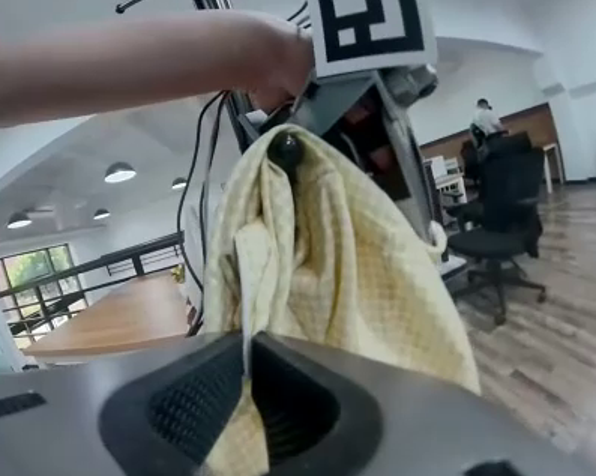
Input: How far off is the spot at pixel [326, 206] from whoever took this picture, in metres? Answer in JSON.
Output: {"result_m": 0.125}
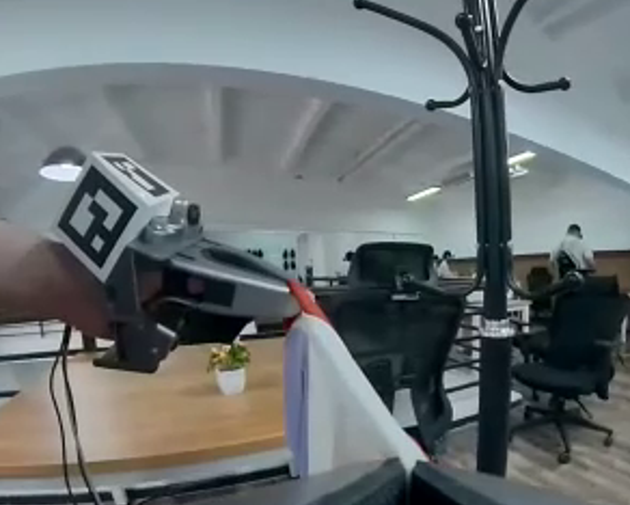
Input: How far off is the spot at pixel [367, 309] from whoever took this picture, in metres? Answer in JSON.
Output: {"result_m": 1.055}
